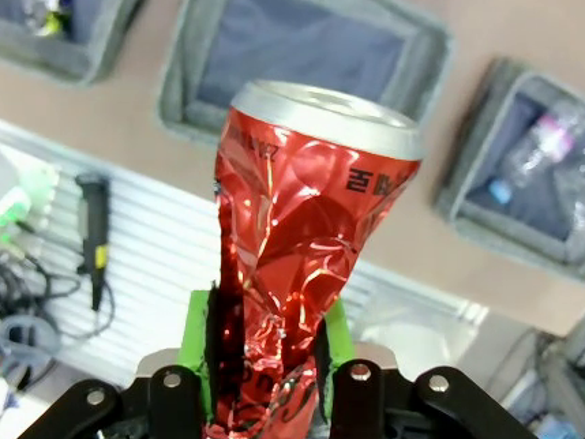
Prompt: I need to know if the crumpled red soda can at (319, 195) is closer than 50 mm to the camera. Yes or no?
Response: no

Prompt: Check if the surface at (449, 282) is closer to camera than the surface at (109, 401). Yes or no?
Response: no

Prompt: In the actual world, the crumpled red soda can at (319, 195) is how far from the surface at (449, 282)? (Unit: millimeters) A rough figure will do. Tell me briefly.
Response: Around 648 mm, point to point.

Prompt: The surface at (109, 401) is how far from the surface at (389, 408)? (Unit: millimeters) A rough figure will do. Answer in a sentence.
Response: It comes to 61 mm.

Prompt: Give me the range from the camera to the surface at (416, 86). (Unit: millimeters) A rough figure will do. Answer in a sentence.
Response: It's 568 mm away.

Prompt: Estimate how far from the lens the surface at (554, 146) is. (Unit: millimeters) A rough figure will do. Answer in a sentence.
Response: The surface at (554, 146) sits about 573 mm away.

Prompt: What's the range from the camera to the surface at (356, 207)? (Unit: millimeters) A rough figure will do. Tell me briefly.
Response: Maybe 114 mm.

